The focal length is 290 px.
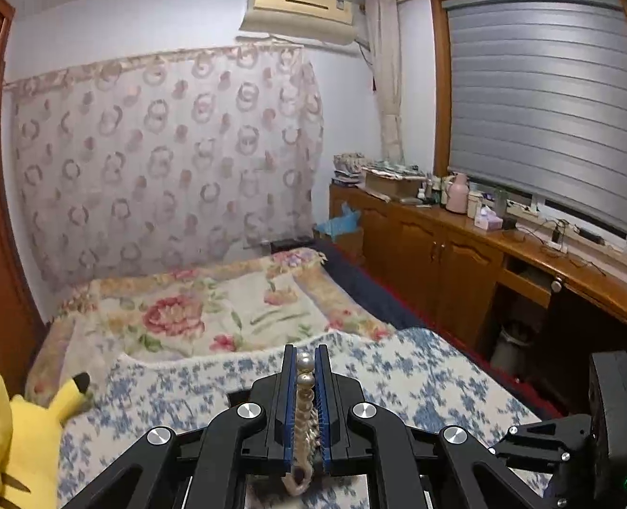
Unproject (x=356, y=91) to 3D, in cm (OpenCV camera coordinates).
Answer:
(36.4, -138.8, 218.9)

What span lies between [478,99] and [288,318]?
181.3 centimetres

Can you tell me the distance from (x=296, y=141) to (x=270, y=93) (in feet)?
1.384

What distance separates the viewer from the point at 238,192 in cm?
205.3

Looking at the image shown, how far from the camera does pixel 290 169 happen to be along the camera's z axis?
7.079 ft

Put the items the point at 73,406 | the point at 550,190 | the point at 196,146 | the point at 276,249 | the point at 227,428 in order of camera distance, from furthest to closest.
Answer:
the point at 276,249 > the point at 196,146 > the point at 550,190 > the point at 73,406 > the point at 227,428

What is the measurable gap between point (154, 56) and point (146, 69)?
10.9 centimetres

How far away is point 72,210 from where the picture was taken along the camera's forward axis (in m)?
1.465

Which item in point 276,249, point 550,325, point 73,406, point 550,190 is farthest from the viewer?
point 276,249

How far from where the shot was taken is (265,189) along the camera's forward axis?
7.001 feet

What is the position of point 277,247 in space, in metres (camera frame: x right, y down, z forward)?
(-0.280, -0.057, 2.265)

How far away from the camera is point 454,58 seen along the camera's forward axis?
1.554 m

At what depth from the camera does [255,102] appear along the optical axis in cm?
186.6

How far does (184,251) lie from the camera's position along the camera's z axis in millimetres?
1995

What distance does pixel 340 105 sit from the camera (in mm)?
2176

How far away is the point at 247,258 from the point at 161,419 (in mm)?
1968

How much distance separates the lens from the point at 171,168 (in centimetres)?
176.0

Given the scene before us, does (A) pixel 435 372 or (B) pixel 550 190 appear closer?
(A) pixel 435 372

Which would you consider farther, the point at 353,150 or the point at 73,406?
the point at 353,150

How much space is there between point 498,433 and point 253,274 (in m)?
1.210

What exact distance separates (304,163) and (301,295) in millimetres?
1325

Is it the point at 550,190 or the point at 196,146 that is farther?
the point at 196,146

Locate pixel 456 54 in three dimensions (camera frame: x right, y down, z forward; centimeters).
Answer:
(100.9, -144.8, 152.9)
